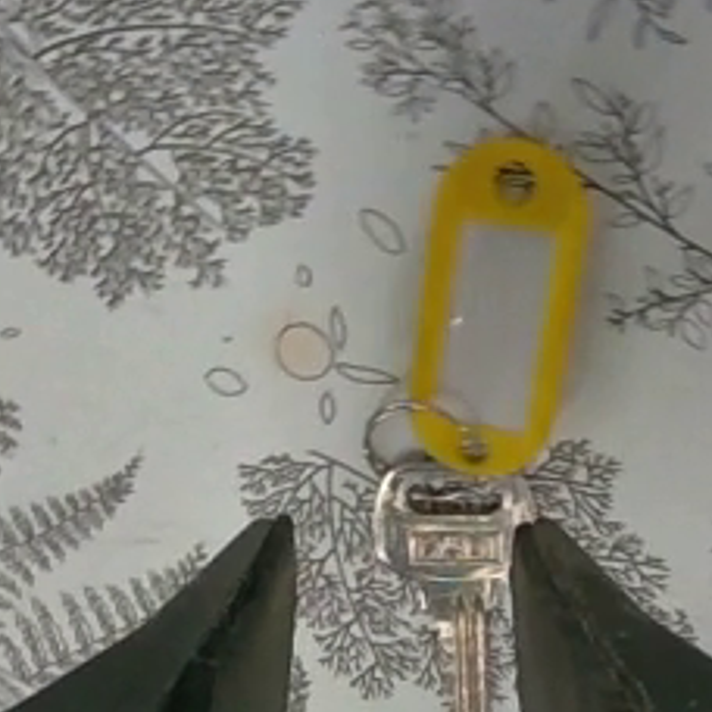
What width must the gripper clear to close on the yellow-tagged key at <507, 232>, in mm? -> Approx. 22 mm
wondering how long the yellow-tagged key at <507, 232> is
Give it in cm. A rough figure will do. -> Approx. 5 cm
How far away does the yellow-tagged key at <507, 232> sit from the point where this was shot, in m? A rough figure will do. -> Approx. 0.17 m
